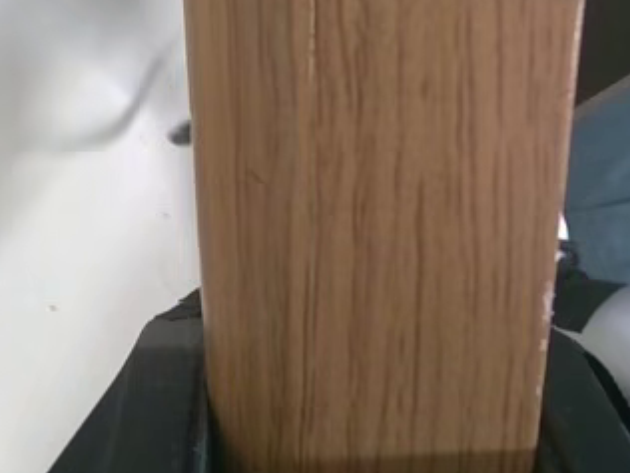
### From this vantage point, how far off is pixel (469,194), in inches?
2.5 in.

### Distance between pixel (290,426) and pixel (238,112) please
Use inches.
1.0 in.

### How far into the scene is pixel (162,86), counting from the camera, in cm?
36.4 cm.

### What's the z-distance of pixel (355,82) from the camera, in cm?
6.1 cm.

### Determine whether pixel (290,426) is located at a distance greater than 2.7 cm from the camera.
Yep.

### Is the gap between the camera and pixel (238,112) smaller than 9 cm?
Yep.

